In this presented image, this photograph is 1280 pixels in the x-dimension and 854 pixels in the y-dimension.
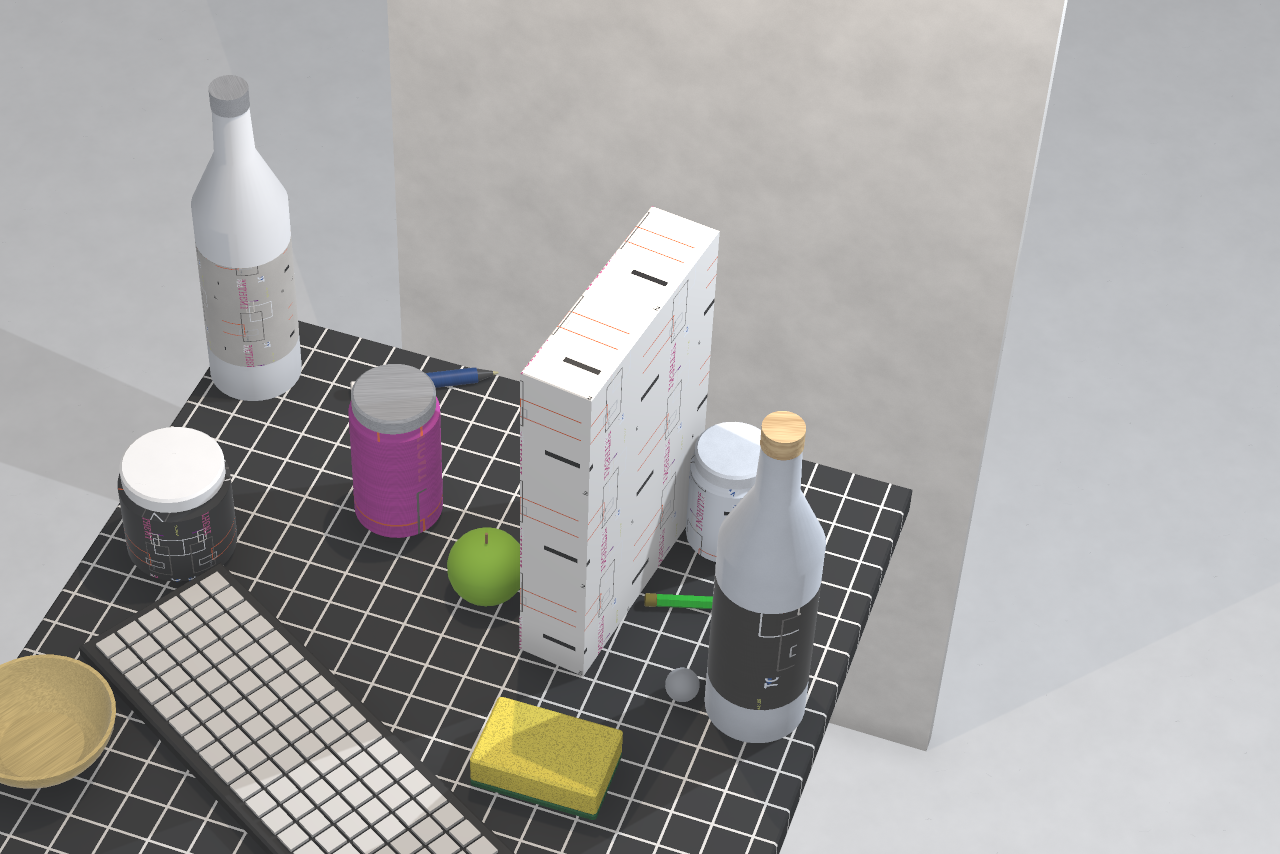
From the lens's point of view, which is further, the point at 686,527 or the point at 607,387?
the point at 686,527

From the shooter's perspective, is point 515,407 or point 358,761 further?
point 515,407

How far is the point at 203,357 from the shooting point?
3.331 m

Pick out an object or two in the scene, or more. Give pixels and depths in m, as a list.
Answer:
- sponge (546,758): 1.936 m
- bottle (766,595): 1.868 m

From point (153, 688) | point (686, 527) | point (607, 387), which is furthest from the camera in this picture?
point (686, 527)

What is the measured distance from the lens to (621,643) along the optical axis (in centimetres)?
205.2

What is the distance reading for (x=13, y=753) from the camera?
1957 mm

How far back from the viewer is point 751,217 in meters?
2.489

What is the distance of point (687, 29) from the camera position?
2360 mm

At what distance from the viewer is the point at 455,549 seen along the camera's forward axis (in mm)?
2051

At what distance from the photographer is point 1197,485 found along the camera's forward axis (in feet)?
10.623

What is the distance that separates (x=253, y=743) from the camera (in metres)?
1.958

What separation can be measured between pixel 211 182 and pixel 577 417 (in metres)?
0.419

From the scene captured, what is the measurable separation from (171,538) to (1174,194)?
6.380 feet

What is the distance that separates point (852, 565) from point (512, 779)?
13.73 inches

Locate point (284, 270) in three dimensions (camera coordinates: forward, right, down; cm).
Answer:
(213.7, -28.4, -12.5)

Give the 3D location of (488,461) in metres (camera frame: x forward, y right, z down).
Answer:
(2.179, -0.123, 0.028)

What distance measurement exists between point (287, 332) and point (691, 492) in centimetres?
36.7
